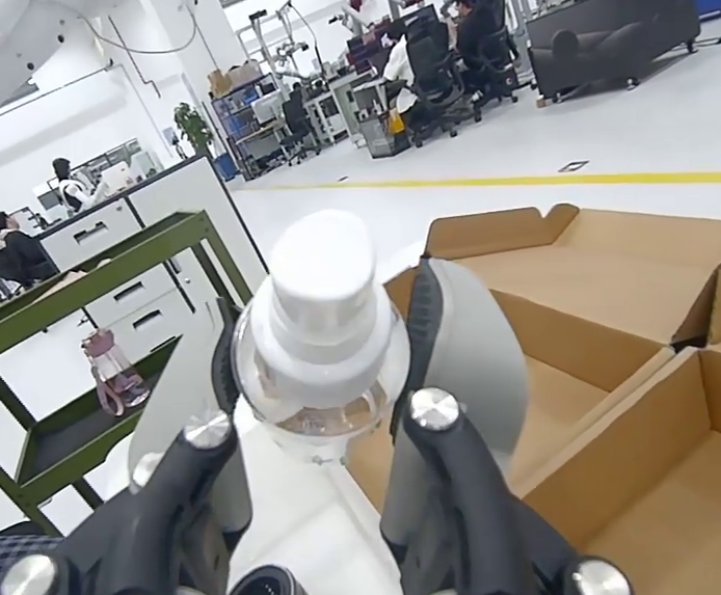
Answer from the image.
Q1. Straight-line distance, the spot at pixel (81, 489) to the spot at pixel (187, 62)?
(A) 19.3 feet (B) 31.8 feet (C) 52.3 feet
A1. A

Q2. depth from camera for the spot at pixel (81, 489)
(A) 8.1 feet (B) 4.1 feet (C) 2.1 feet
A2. B

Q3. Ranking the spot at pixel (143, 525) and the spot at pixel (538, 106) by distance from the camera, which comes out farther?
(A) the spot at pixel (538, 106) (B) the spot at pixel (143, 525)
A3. A

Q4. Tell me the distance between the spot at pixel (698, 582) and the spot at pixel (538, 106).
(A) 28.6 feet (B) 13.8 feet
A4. B

